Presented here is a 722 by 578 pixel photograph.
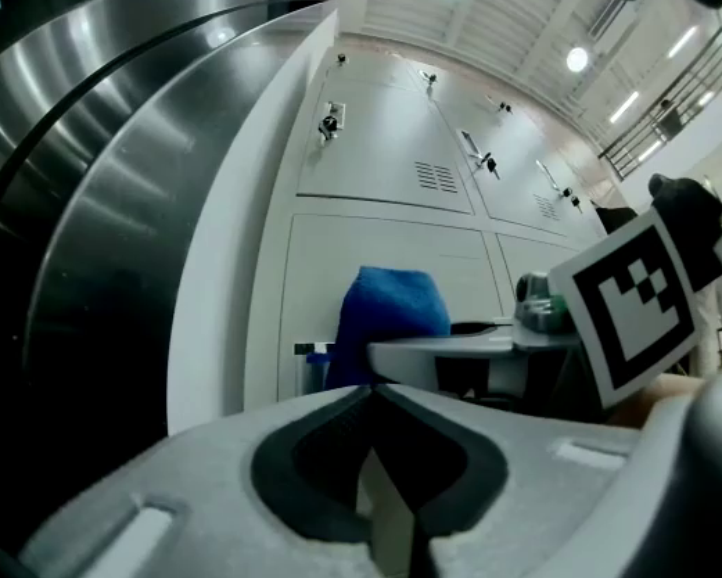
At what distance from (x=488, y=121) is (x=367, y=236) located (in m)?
0.609

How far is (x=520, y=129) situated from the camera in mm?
494

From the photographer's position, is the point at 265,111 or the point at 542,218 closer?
the point at 265,111

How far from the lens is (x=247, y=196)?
0.773 ft

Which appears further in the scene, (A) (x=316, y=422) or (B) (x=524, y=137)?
(B) (x=524, y=137)

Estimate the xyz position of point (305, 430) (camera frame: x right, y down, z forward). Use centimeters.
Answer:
(-2.0, 4.9, 6.3)

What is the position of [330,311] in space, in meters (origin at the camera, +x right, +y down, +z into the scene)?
(-0.030, 0.022, 0.206)

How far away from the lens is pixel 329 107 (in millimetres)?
334

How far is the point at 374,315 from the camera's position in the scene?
143 millimetres

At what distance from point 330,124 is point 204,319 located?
12.24 inches

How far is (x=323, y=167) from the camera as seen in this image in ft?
0.892

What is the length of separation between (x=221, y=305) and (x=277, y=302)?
60 mm

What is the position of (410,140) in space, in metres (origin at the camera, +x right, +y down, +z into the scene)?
(0.089, -0.274, 0.330)

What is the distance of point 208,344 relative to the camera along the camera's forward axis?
0.556 feet

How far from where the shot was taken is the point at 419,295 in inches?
5.98

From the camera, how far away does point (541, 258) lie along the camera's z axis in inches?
11.14

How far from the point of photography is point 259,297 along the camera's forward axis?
0.200 m

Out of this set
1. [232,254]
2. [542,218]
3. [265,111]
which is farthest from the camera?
[542,218]

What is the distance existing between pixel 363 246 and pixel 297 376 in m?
0.154

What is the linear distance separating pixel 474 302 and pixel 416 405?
19.4 cm

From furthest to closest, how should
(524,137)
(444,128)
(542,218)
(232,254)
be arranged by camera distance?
(524,137) > (444,128) > (542,218) > (232,254)

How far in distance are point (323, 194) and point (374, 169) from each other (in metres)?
0.093

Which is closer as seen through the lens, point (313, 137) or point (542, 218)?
point (313, 137)
